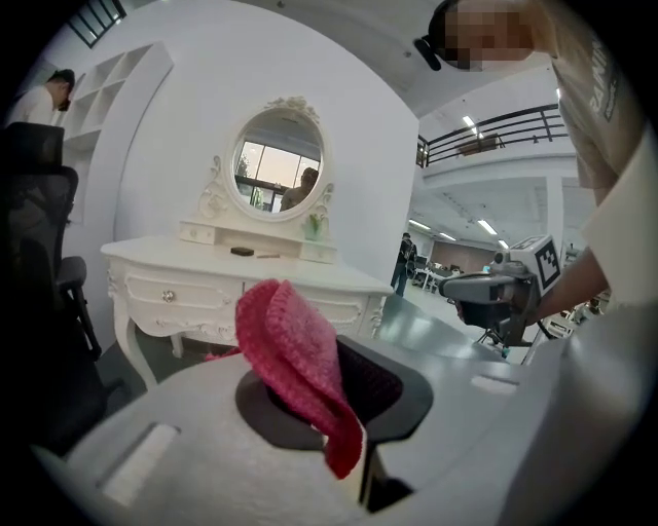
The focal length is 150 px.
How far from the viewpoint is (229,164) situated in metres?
0.61

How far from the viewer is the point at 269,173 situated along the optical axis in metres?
0.74

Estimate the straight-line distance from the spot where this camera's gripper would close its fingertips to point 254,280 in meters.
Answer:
0.35

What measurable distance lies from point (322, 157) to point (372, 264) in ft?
2.44

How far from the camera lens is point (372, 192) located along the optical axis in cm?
93.6

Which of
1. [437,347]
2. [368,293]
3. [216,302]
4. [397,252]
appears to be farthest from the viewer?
[437,347]

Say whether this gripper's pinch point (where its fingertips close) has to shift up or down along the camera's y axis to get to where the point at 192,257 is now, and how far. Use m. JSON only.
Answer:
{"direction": "up", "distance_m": 0.067}

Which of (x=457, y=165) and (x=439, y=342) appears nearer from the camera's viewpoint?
(x=439, y=342)

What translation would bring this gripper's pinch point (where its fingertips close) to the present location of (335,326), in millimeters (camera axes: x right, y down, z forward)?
(13, 160, 380)

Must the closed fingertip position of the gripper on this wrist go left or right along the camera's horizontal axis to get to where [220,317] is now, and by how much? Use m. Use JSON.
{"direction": "left", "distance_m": 0.327}

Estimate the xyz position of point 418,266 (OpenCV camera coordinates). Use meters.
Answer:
(3.892, 0.204, 6.176)

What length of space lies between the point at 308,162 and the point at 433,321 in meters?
2.89

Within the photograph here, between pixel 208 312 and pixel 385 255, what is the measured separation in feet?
3.42

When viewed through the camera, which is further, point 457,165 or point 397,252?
point 457,165

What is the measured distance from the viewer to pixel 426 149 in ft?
9.71

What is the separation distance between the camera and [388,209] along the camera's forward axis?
100.5 centimetres

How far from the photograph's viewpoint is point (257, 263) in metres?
0.49

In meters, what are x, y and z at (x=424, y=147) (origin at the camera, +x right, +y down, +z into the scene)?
(2.311, -2.800, 2.915)

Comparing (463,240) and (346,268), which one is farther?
(463,240)

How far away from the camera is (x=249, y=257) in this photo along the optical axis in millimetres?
533

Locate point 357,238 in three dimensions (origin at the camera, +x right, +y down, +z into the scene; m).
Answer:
(0.177, -0.146, 0.963)

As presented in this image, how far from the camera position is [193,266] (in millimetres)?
327

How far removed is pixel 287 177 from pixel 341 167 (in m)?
0.32

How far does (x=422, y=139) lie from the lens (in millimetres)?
2850

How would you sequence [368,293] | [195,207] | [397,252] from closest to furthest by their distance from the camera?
[368,293], [195,207], [397,252]

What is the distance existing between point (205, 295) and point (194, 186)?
61.7cm

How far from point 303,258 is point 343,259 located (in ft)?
1.02
